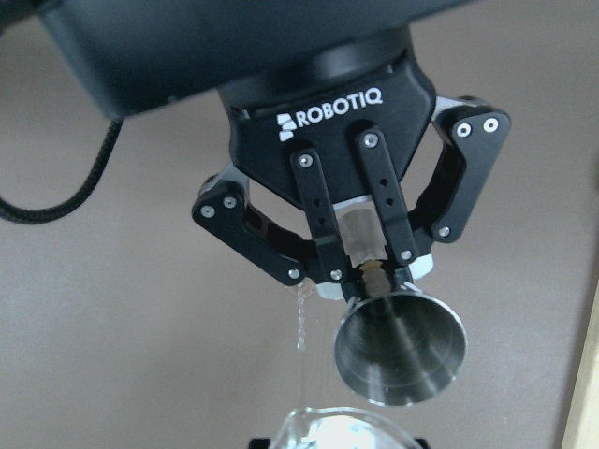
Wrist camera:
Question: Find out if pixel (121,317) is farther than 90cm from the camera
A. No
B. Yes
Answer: A

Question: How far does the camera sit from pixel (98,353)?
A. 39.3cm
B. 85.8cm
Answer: A

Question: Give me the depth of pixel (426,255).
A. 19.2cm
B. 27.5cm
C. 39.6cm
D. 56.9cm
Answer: A

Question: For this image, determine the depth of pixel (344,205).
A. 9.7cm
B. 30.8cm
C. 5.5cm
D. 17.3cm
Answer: D

